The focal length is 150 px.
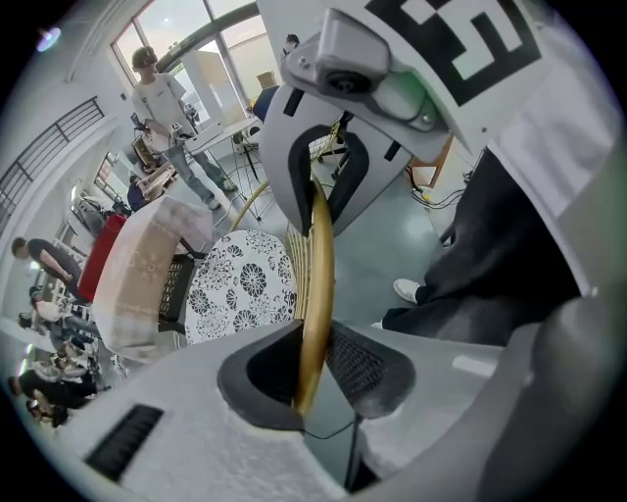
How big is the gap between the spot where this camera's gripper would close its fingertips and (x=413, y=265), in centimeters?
99.1

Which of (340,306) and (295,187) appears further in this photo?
(340,306)

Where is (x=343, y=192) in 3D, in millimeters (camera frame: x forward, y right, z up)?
(109, 23, 43)

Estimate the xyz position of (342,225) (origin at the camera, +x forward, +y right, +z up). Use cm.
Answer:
(12.7, 2.5, 1.9)

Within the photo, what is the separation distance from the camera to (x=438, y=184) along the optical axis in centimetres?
117.6

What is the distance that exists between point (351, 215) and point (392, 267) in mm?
910

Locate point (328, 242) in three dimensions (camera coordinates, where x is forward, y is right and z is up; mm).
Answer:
(110, 11, 4)

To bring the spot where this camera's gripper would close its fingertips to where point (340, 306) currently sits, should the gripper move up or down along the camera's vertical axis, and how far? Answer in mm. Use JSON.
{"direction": "down", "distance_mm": 293}

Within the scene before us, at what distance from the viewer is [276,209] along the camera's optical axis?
123.6 cm

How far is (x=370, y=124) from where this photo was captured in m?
0.070

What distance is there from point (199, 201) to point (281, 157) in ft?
7.272

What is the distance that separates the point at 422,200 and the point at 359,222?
2.153ft

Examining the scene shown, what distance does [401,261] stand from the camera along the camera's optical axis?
886 mm

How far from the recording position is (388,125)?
6.8 cm

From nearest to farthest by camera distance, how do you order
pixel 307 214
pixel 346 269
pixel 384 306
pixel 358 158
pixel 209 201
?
pixel 358 158 → pixel 307 214 → pixel 384 306 → pixel 346 269 → pixel 209 201

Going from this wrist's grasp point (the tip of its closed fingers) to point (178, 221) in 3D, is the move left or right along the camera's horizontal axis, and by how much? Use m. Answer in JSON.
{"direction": "left", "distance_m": 0.600}

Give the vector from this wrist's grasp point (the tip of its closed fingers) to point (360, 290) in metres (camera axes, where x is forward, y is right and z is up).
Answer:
(0.742, 0.273, -0.206)

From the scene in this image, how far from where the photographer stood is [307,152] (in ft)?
0.337

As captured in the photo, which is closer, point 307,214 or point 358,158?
point 358,158

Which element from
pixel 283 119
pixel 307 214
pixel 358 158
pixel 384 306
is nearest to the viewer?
pixel 283 119

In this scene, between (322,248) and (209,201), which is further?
(209,201)

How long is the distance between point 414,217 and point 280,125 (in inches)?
49.64

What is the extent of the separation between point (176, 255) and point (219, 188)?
124.5 cm

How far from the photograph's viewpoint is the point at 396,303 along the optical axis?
30.69 inches

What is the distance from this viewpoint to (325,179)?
1309mm

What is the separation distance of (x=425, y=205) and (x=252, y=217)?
5.007 feet

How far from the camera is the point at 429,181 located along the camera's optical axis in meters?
1.207
